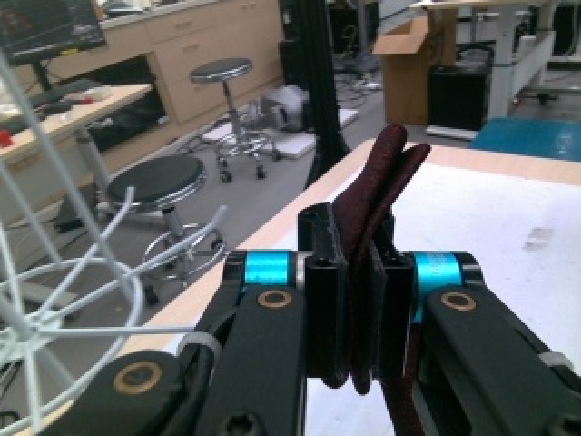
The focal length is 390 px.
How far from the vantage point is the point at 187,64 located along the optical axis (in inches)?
111.38

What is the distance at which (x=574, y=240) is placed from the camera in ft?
1.50

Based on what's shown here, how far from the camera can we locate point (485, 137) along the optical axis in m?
1.69

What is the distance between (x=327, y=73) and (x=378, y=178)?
1507 mm

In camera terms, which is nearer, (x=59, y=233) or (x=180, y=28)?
(x=59, y=233)

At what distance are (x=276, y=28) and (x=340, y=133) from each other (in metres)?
2.23

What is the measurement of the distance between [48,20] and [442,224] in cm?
172.9

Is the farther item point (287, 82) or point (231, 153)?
point (287, 82)

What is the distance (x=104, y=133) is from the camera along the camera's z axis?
99.28 inches

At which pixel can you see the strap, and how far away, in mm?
(362, 198), 96 mm

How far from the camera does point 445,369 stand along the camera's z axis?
0.205 feet

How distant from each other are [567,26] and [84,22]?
3191mm

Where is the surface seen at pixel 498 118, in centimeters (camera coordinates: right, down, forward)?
(97.8, -46.6, 181.0)

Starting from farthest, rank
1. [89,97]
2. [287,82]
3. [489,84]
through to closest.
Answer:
1. [287,82]
2. [489,84]
3. [89,97]

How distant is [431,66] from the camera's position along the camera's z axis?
2.26 meters

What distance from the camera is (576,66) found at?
274.7cm

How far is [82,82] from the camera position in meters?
1.72

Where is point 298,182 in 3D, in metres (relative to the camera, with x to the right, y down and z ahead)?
(0.044, -0.186, 2.063)
